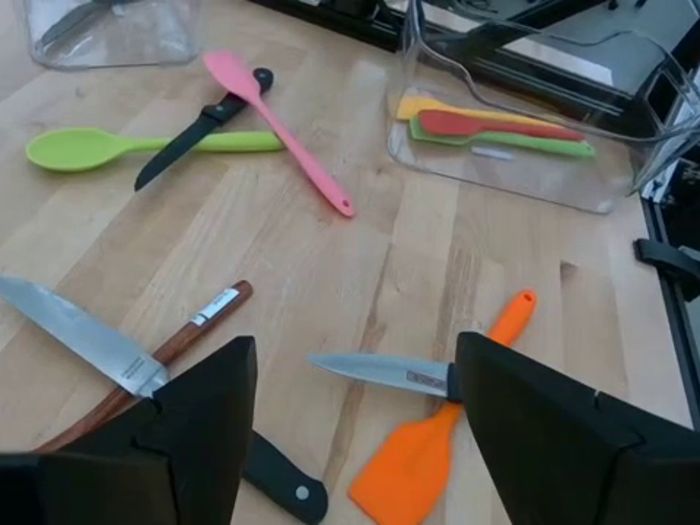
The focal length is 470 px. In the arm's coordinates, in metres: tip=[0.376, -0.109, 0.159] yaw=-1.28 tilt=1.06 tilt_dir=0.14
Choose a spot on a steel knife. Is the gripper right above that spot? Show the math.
Steel knife: at (73, 334)
Going straight down, the gripper lands at: (247, 510)
Gap right in the image ≈ -0.100 m
Gap up in the image ≈ 0.076 m
Image right, in the arm's axes = (cos(yaw), sin(yaw)) = (cos(-1.28), sin(-1.28)) = (0.287, -0.958)
Image up, in the arm's axes = (-sin(yaw), cos(yaw)) = (0.958, 0.287)
Move = gap right * image right + gap up * image up = -0.100 * (0.287, -0.958) + 0.076 * (0.958, 0.287) = (0.044, 0.118) m
Goal = tip + move = (0.376, -0.109) + (0.044, 0.118) = (0.420, 0.009) m
Length of the move = sqrt(0.044^2 + 0.118^2) = 0.126 m
Lined up (within 0.02 m)? 0.126 >= 0.02, so no
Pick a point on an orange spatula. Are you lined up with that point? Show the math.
Orange spatula: at (422, 444)
Going straight down, the gripper lands at: (247, 510)
Gap right in the image ≈ 0.093 m
Gap up in the image ≈ 0.036 m
Image right, in the arm's axes = (cos(yaw), sin(yaw)) = (cos(-1.28), sin(-1.28)) = (0.287, -0.958)
Image up, in the arm's axes = (-sin(yaw), cos(yaw)) = (0.958, 0.287)
Move = gap right * image right + gap up * image up = 0.093 * (0.287, -0.958) + 0.036 * (0.958, 0.287) = (0.061, -0.079) m
Goal = tip + move = (0.376, -0.109) + (0.061, -0.079) = (0.437, -0.188) m
Length of the move = sqrt(0.061^2 + (-0.079)^2) = 0.100 m
Lined up (within 0.02 m)? 0.100 >= 0.02, so no
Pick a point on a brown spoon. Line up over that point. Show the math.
Brown spoon: at (196, 324)
Going straight down, the gripper lands at: (247, 510)
Gap right in the image ≈ -0.039 m
Gap up in the image ≈ 0.095 m
Image right, in the arm's axes = (cos(yaw), sin(yaw)) = (cos(-1.28), sin(-1.28)) = (0.287, -0.958)
Image up, in the arm's axes = (-sin(yaw), cos(yaw)) = (0.958, 0.287)
Move = gap right * image right + gap up * image up = -0.039 * (0.287, -0.958) + 0.095 * (0.958, 0.287) = (0.080, 0.065) m
Goal = tip + move = (0.376, -0.109) + (0.080, 0.065) = (0.456, -0.044) m
Length of the move = sqrt(0.080^2 + 0.065^2) = 0.103 m
Lined up to begin with (within 0.02 m)? 0.103 >= 0.02, so no
